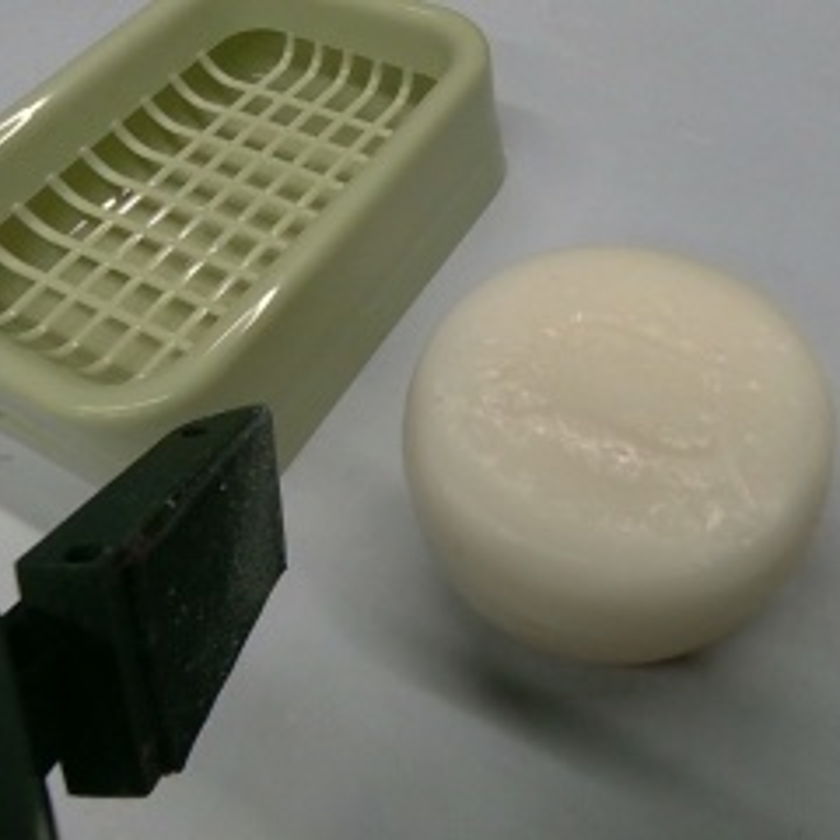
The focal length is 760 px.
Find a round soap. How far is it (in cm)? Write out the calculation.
Location: (621, 449)
Endpoints: (407, 456), (831, 456)
Size in the image = 831 - 407 = 424 px
True size ≈ 6.0 cm
Distance from the camera = focal length · true size / size in the image = 760 · 6.0 / 424 = 10.8 cm
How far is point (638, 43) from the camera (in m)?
0.215
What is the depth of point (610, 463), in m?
0.105
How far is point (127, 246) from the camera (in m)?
0.158
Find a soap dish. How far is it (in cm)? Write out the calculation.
Location: (187, 218)
Endpoints: (64, 71), (367, 363)
Size in the image = √((367 - 64)² + (363 - 71)²) = 421 px
True size ≈ 9.2 cm
Distance from the camera = focal length · true size / size in the image = 760 · 9.2 / 421 = 16.6 cm
